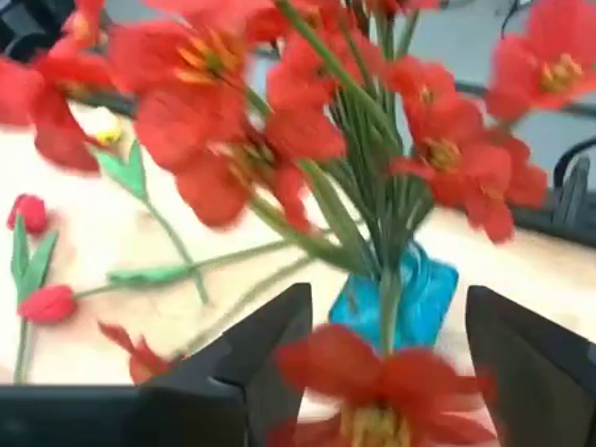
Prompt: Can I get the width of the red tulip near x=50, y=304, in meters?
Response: 0.033 meters.

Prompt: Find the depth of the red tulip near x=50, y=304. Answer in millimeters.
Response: 387 millimeters.

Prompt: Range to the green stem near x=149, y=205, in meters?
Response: 0.469 meters.

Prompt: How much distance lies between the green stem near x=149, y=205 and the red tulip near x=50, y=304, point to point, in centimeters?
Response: 13.6 centimeters.

